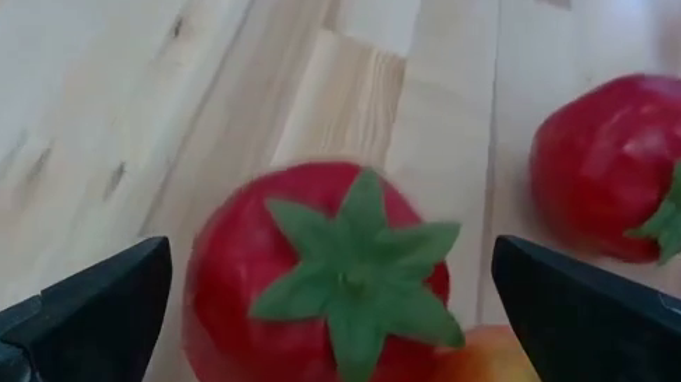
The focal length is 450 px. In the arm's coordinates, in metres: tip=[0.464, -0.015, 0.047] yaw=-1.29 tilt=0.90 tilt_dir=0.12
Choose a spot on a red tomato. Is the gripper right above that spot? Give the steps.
Red tomato: at (320, 295)
Going straight down, the gripper lands at: (332, 260)
Gap right in the image ≈ -0.006 m
Gap up in the image ≈ -0.013 m
Image right, in the arm's axes = (cos(yaw), sin(yaw)) = (cos(-1.29), sin(-1.29)) = (0.277, -0.961)
Image up, in the arm's axes = (-sin(yaw), cos(yaw)) = (0.961, 0.277)
Move = gap right × image right + gap up × image up = -0.006 × (0.277, -0.961) + (-0.013) × (0.961, 0.277) = (-0.014, 0.002) m
Target = tip + move = (0.464, -0.015) + (-0.014, 0.002) = (0.450, -0.013) m
Length of the move = √((-0.014)² + 0.002²) = 0.014 m
Lined up (within 0.02 m)? 0.014 < 0.02, so yes
